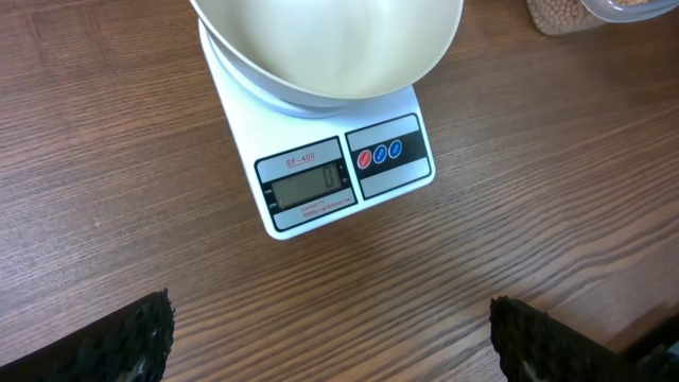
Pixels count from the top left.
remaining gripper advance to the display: 162 millimetres
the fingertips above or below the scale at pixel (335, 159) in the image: Below
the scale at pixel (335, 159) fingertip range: 179 millimetres
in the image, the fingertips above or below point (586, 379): Above
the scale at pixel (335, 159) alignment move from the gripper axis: Left: 4 millimetres and down: 22 millimetres
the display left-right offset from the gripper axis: Left: 26 millimetres
